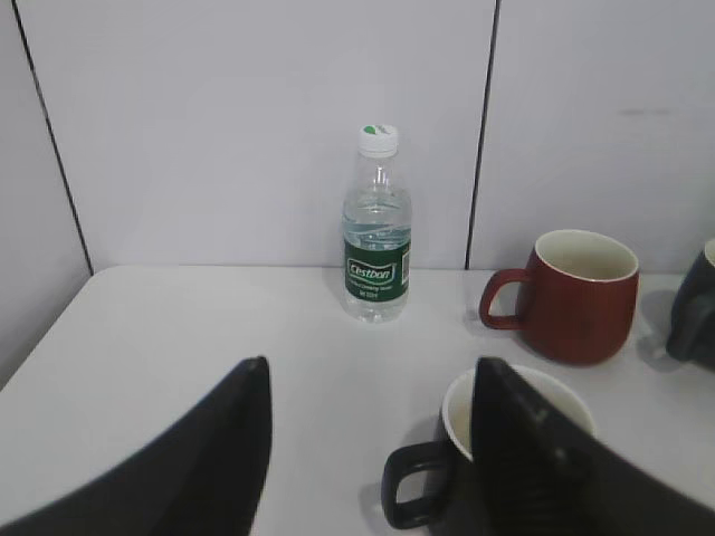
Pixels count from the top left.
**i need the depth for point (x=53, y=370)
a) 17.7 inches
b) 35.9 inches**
a

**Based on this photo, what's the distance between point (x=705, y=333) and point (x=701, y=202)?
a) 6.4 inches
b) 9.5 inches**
a

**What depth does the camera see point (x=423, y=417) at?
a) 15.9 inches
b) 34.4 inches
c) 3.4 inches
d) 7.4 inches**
a

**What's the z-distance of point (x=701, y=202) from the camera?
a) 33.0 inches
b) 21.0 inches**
b

